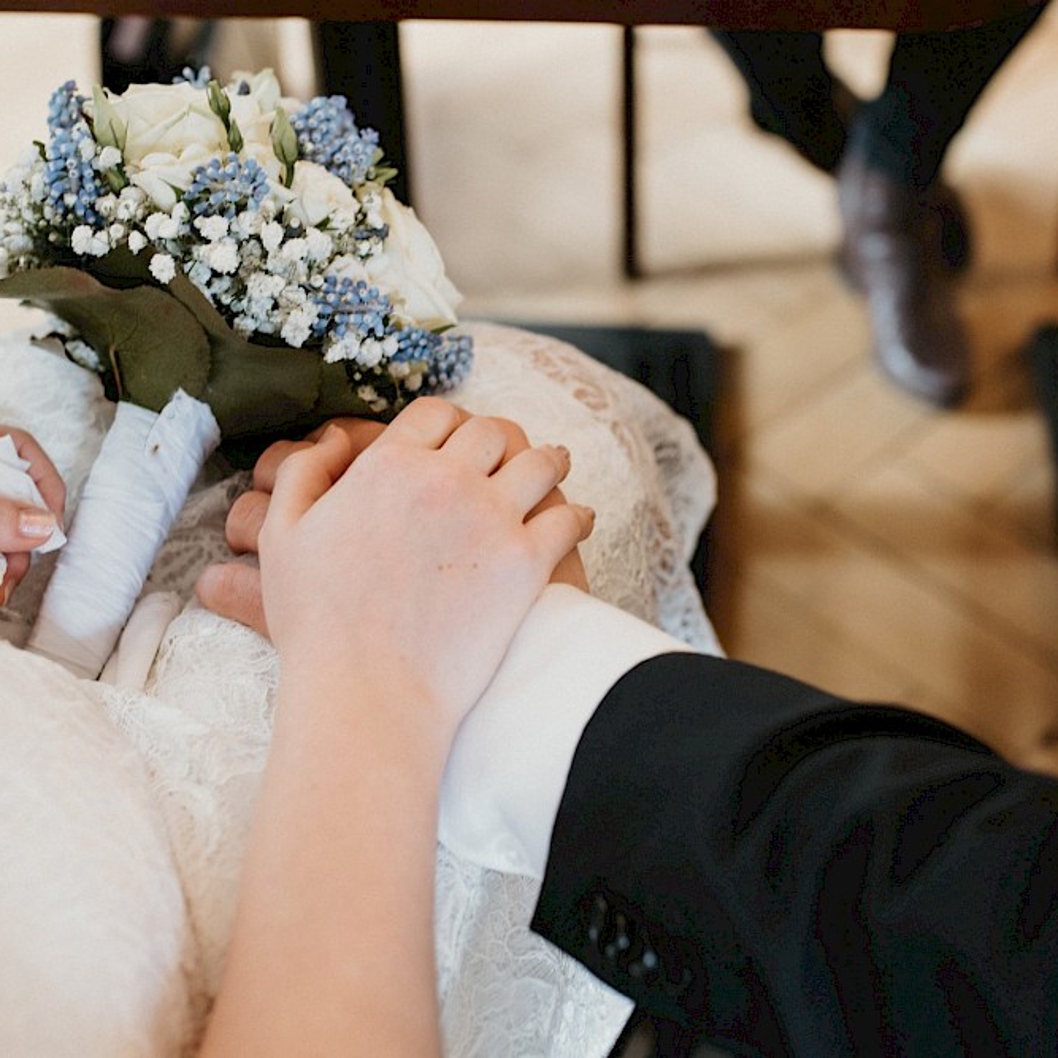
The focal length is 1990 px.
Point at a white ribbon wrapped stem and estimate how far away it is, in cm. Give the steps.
Location: (121, 527)
Edge pixels: (61, 663), (184, 394)
Span in the image = √((184 - 61)² + (663 - 394)²) = 296 px
Physical span ≈ 11.9 cm
Distance = focal length × physical span / span in the image = 1990 × 11.9 / 296 = 80.0 cm
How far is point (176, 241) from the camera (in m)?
0.774
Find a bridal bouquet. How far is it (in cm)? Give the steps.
Location: (210, 300)
Edge pixels: (62, 657), (291, 100)
Span in the image = √((291 - 62)² + (657 - 100)²) = 602 px
Physical span ≈ 23.8 cm
Distance = focal length × physical span / span in the image = 1990 × 23.8 / 602 = 78.7 cm
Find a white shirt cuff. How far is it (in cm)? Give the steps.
Location: (536, 727)
Edge pixels: (467, 857), (603, 603)
Span in the image = √((603 - 467)² + (857 - 603)²) = 288 px
Physical span ≈ 10.1 cm
Distance = focal length × physical span / span in the image = 1990 × 10.1 / 288 = 69.8 cm
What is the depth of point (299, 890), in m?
0.627
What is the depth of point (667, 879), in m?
0.661
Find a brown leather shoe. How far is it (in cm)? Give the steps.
Location: (903, 281)
Edge pixels: (855, 151), (944, 405)
Span in the image = √((944 - 855)² + (405 - 151)²) = 269 px
Physical span ≈ 20.3 cm
Distance = focal length × physical span / span in the image = 1990 × 20.3 / 269 = 150.2 cm
